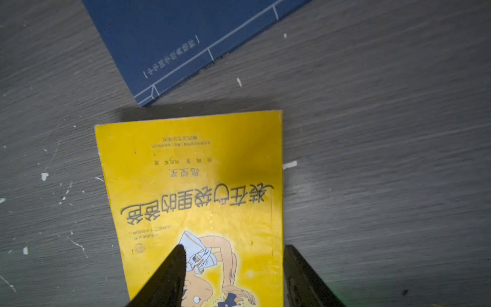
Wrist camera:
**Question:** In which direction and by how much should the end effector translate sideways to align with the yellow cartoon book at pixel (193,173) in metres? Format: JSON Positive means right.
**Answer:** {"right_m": -0.031}

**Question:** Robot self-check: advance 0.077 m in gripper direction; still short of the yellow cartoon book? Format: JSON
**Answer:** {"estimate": false}

